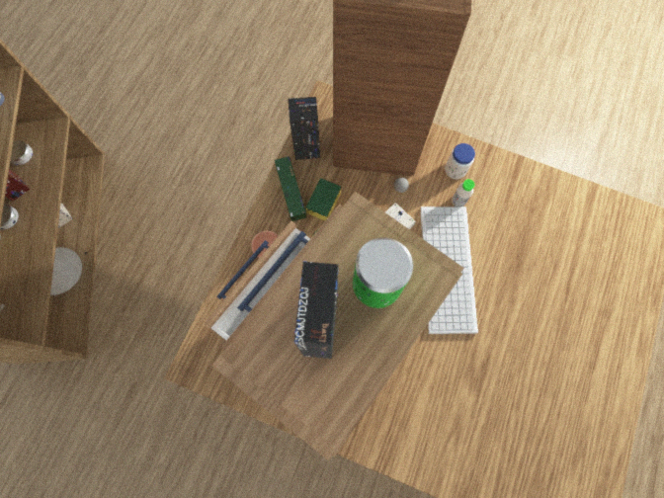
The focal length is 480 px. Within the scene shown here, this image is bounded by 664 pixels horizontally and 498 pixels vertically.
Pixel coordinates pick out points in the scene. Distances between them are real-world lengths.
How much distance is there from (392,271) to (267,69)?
6.260ft

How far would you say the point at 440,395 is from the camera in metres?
1.22

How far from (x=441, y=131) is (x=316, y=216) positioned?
0.47 metres

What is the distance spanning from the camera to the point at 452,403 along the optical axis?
3.990 feet

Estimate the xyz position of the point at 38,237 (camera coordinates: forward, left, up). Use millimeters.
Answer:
(1699, 1008, 39)

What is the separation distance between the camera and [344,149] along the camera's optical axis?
51.76 inches

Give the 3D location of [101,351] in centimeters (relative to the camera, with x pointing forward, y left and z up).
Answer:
(187.8, 87.8, -39.0)

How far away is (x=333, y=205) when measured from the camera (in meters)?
1.35

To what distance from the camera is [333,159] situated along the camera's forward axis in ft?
4.54

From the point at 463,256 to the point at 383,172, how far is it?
1.104ft

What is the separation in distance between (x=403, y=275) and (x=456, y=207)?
829 mm

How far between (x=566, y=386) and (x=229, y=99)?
1.79m

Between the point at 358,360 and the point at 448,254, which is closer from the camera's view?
the point at 358,360

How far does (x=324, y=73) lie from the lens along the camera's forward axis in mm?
2262

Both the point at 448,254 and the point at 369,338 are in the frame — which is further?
the point at 448,254

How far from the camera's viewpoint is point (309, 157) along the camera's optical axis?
1.42 m

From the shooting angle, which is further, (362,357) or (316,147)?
(316,147)

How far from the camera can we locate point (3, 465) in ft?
5.77

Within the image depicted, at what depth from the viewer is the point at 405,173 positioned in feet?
4.59

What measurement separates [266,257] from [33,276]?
1.06 meters

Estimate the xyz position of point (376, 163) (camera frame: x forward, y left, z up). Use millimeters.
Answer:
(1365, -128, 243)
